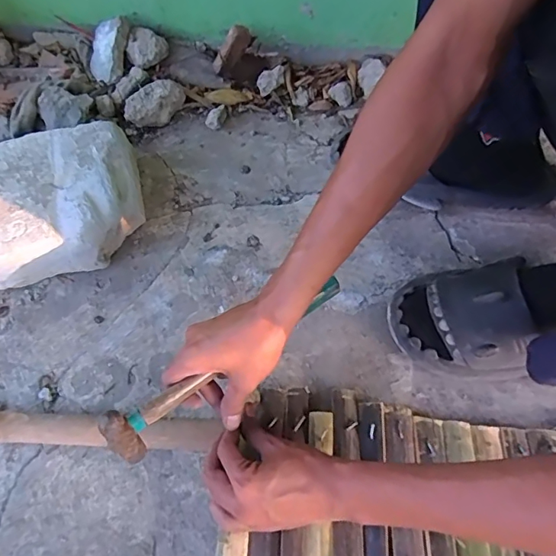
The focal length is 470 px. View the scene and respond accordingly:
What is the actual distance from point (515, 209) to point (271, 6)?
1.620 ft

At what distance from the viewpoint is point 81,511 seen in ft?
1.724

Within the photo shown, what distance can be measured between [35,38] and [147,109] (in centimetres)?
32.6

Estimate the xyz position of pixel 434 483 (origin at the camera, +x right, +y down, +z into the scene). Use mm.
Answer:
(125, 165, 413)

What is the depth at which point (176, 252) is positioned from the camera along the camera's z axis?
67.9cm

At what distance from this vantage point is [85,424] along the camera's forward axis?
0.546 meters

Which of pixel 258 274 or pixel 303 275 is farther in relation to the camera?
pixel 258 274

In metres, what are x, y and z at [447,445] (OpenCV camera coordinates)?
(0.175, 0.173, 0.531)

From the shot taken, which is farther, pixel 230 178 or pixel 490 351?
pixel 230 178

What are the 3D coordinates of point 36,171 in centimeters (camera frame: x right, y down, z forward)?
(-33.4, -14.7, 62.0)

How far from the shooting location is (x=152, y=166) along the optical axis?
0.748m

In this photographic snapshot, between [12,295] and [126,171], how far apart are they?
0.241 metres

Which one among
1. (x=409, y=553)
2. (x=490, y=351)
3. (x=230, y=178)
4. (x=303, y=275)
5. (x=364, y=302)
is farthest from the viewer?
(x=230, y=178)

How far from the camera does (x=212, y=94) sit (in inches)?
31.46

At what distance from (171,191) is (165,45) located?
11.07 inches

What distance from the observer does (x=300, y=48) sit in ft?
2.697

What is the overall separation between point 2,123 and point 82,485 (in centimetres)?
59.2

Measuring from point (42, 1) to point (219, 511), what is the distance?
875 mm

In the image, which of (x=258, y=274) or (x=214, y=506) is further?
(x=258, y=274)

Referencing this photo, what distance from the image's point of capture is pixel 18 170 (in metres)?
0.624

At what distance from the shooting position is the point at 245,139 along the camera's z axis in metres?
0.777

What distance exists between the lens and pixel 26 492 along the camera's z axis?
53.9 centimetres

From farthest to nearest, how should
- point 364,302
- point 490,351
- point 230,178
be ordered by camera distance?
point 230,178 > point 364,302 > point 490,351
